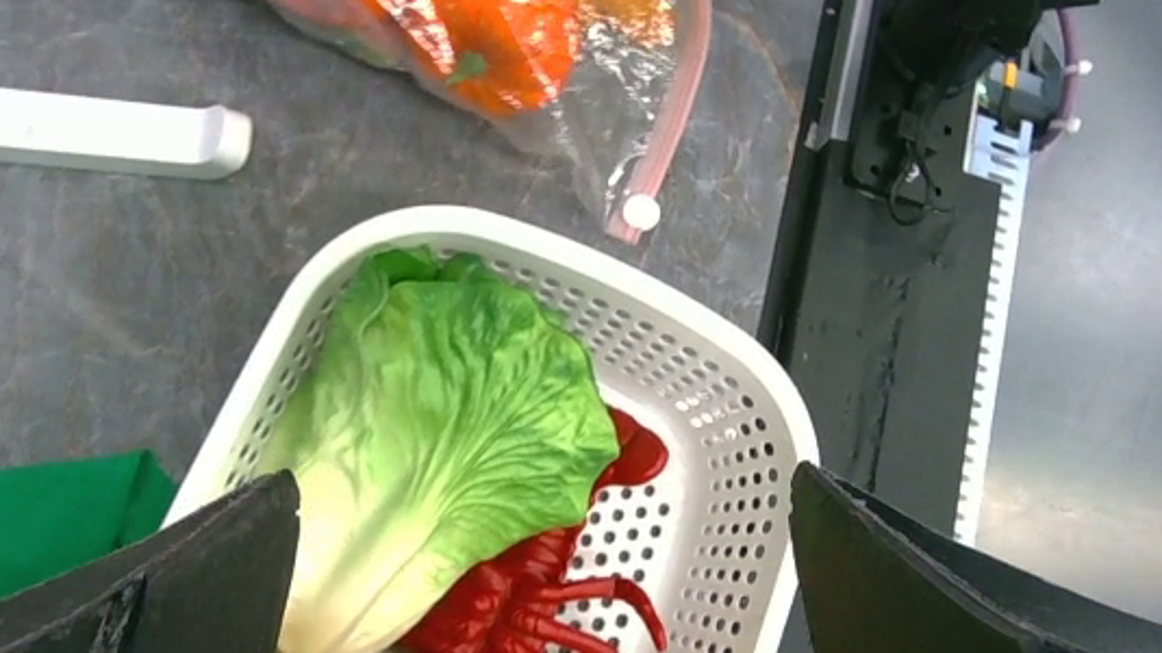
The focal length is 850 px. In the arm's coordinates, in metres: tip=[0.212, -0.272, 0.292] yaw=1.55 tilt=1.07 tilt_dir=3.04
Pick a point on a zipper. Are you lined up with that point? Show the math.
Zipper: pixel (676, 107)
Where the gripper would land, going straight down: (474, 520)
Error right in the picture: about 0.094 m
Error up in the picture: about 0.195 m
Picture right, in the arm's axes = (cos(yaw), sin(yaw)) = (cos(1.55), sin(1.55)) = (0.021, 1.000)
Picture up, in the arm's axes = (-sin(yaw), cos(yaw)) = (-1.000, 0.021)
Move = error right * picture right + error up * picture up = 0.094 * (0.021, 1.000) + 0.195 * (-1.000, 0.021) = (-0.193, 0.098) m
Target = tip + move = (0.212, -0.272) + (-0.193, 0.098) = (0.019, -0.174) m
Distance to move = sqrt((-0.193)^2 + 0.098^2) = 0.216 m
Lined up (within 0.02 m)? 0.216 >= 0.02, so no
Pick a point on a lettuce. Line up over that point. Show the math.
Lettuce: pixel (444, 434)
Where the gripper would land, going straight down: (474, 520)
Error right in the picture: about -0.013 m
Error up in the picture: about 0.033 m
Picture right, in the arm's axes = (cos(yaw), sin(yaw)) = (cos(1.55), sin(1.55)) = (0.021, 1.000)
Picture up, in the arm's axes = (-sin(yaw), cos(yaw)) = (-1.000, 0.021)
Move = error right * picture right + error up * picture up = -0.013 * (0.021, 1.000) + 0.033 * (-1.000, 0.021) = (-0.033, -0.012) m
Target = tip + move = (0.212, -0.272) + (-0.033, -0.012) = (0.179, -0.284) m
Distance to move = sqrt((-0.033)^2 + (-0.012)^2) = 0.035 m
Already lined up (within 0.02 m)? 0.035 >= 0.02, so no
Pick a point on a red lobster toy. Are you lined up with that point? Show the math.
Red lobster toy: pixel (498, 619)
Where the gripper would land, going straight down: (474, 520)
Error right in the picture: about 0.014 m
Error up in the picture: about -0.042 m
Picture right, in the arm's axes = (cos(yaw), sin(yaw)) = (cos(1.55), sin(1.55)) = (0.021, 1.000)
Picture up, in the arm's axes = (-sin(yaw), cos(yaw)) = (-1.000, 0.021)
Move = error right * picture right + error up * picture up = 0.014 * (0.021, 1.000) + (-0.042) * (-1.000, 0.021) = (0.042, 0.013) m
Target = tip + move = (0.212, -0.272) + (0.042, 0.013) = (0.254, -0.259) m
Distance to move = sqrt(0.042^2 + 0.013^2) = 0.044 m
Lined up (within 0.02 m)? 0.044 >= 0.02, so no
